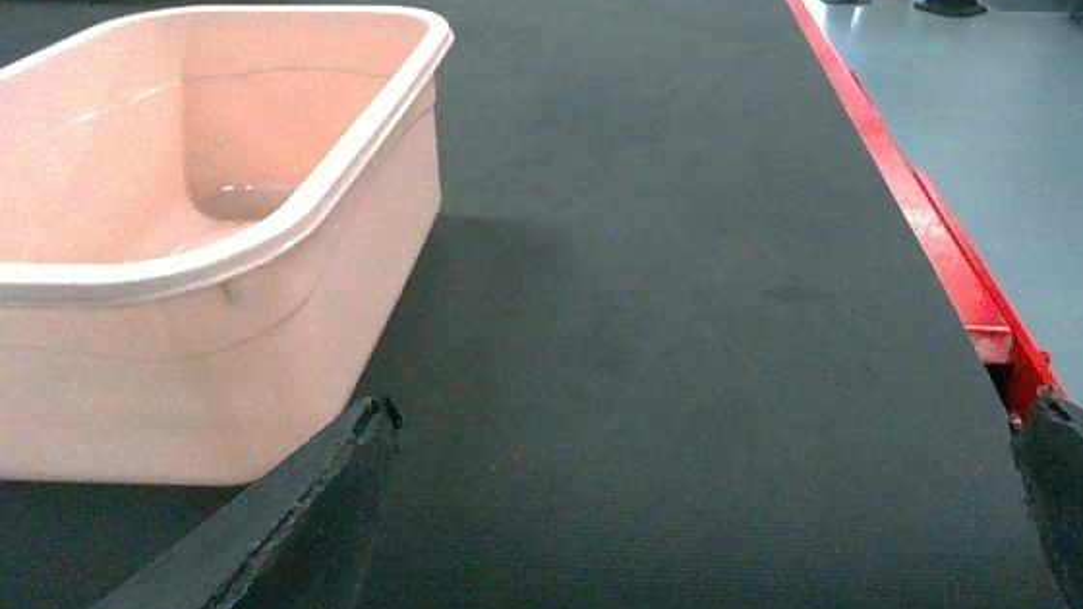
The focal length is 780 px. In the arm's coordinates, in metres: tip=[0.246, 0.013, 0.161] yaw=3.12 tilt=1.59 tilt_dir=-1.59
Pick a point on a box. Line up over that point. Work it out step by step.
Box: pixel (213, 267)
Going straight down, the gripper lands: below the picture
Offset right in the picture ≈ -0.154 m
Offset up in the picture ≈ 0.148 m
Picture right, in the arm's axes = (cos(yaw), sin(yaw)) = (cos(3.12), sin(3.12)) = (-1.000, 0.022)
Picture up, in the arm's axes = (-sin(yaw), cos(yaw)) = (-0.022, -1.000)
Move = offset right × picture right + offset up × picture up = -0.154 × (-1.000, 0.022) + 0.148 × (-0.022, -1.000) = (0.151, -0.151) m
New position = tip + move = (0.246, 0.013) + (0.151, -0.151) = (0.397, -0.138) m
Distance to move = √(0.151² + (-0.151)²) = 0.214 m
Lined up already (within 0.02 m)? 0.214 ≥ 0.02, so no
